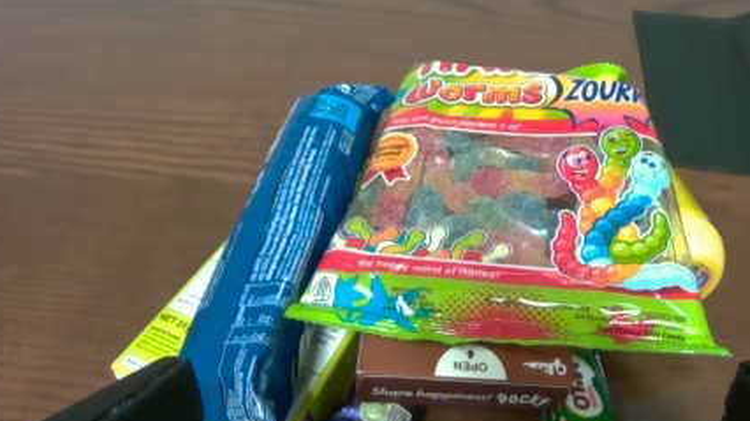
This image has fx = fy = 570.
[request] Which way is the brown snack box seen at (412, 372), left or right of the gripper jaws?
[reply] Left.
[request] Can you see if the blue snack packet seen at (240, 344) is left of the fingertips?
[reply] Yes.
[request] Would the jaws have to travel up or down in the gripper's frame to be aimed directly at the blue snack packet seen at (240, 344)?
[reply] Down.
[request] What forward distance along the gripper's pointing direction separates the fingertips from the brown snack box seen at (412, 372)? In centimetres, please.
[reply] 7.4 cm.
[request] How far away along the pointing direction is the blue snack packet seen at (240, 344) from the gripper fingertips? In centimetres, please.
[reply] 7.1 cm.
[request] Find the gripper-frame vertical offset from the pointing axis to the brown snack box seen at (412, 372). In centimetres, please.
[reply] Down 6.7 cm.
